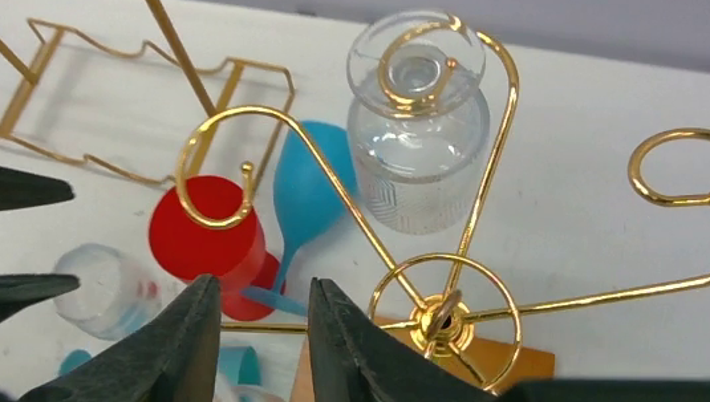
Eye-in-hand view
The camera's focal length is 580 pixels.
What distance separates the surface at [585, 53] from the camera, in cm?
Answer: 64.9 centimetres.
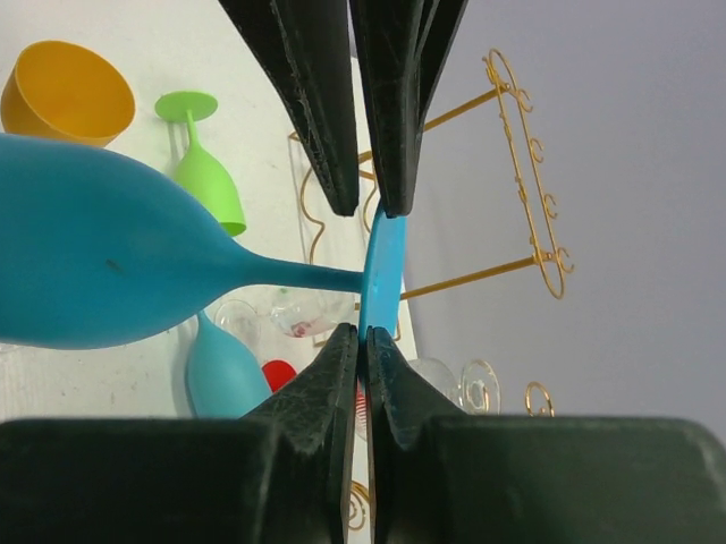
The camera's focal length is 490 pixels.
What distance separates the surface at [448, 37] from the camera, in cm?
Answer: 13.3 centimetres.
